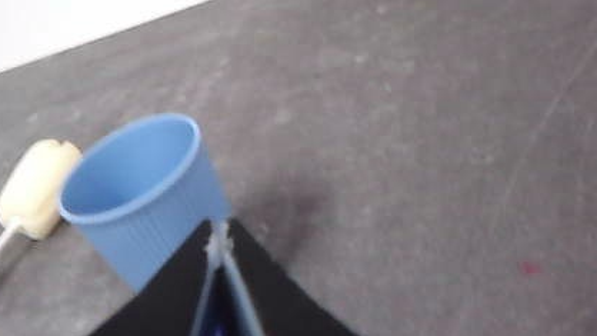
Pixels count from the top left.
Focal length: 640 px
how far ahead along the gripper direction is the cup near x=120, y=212 Looks like 14.5 centimetres.
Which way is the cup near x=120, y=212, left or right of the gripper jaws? Looks like left.
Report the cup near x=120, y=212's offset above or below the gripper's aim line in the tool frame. The gripper should go 7.9 centimetres down.
